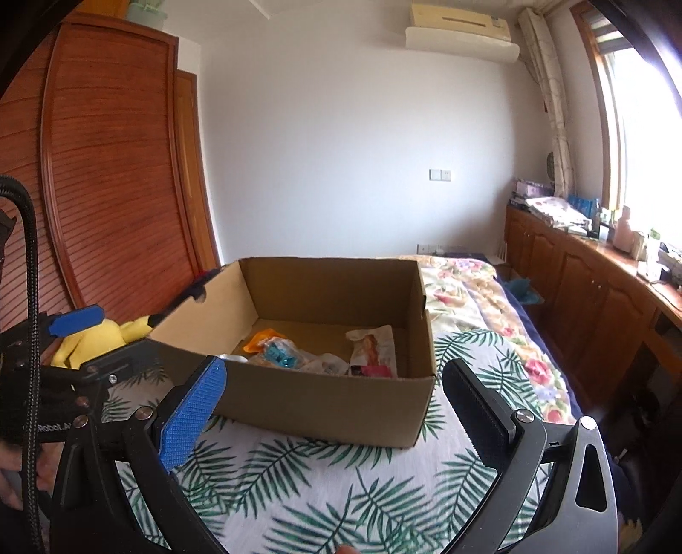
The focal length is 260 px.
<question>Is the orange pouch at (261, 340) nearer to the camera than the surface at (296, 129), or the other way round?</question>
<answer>Should be the orange pouch at (261, 340).</answer>
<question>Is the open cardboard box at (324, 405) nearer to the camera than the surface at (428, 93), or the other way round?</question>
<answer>Should be the open cardboard box at (324, 405).</answer>
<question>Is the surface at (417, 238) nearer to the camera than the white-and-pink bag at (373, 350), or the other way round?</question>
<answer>Should be the white-and-pink bag at (373, 350).</answer>
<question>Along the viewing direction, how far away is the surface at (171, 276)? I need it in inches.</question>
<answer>The camera is 41.6 inches from the surface at (171, 276).</answer>
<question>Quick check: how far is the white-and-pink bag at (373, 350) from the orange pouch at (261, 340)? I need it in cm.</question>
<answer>~17.7 centimeters</answer>
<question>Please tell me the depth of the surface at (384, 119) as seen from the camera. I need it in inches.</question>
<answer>I'd say 63.4 inches.</answer>
